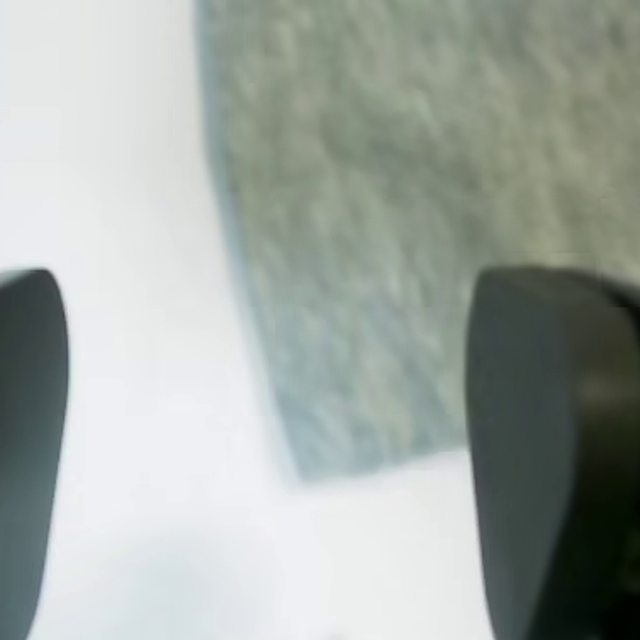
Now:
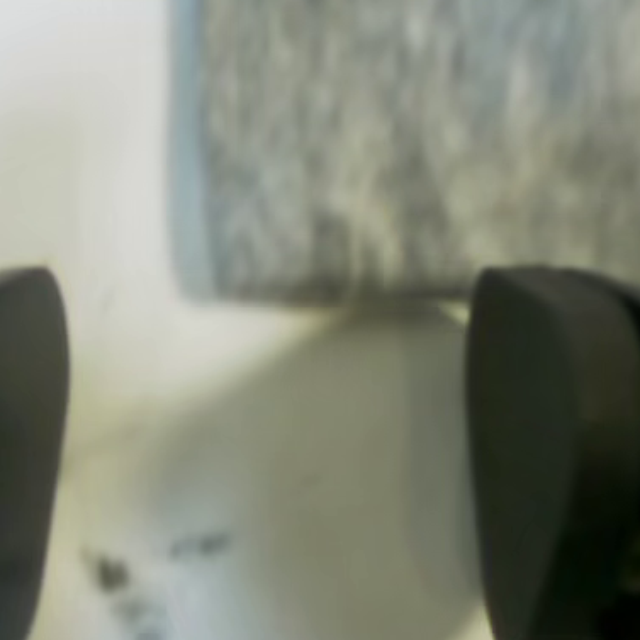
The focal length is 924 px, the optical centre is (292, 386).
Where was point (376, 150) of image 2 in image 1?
[385, 367]
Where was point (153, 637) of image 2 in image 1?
out of view
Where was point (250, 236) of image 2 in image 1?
[319, 443]
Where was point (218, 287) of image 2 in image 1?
[306, 480]
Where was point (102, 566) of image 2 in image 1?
out of view
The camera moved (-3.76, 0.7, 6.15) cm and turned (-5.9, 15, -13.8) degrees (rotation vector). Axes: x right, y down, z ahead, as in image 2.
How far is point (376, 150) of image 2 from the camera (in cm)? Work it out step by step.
Same point in image 1: (385, 367)
Lens distortion: small
With the camera's turn undone = (385, 367) rotated by (5.9, -15, 13.8) degrees = (157, 265)
Shift in x = 157 − 376 = -219 px
Pixels from centre = 157 − 292 = -135 px
Depth = (focal length × move right − pixels from centre × move ahead) ÷ shift = (924 × (-3.76) − (-135) × 6.15) ÷ (-219) = (-3474.24 − (-830.25)) ÷ (-219) = -2643.99 ÷ (-219) = 12.1 cm
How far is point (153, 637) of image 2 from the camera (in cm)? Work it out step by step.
Same point in image 1: out of view, so can't triangulate
Depth ≈ 11.3 cm
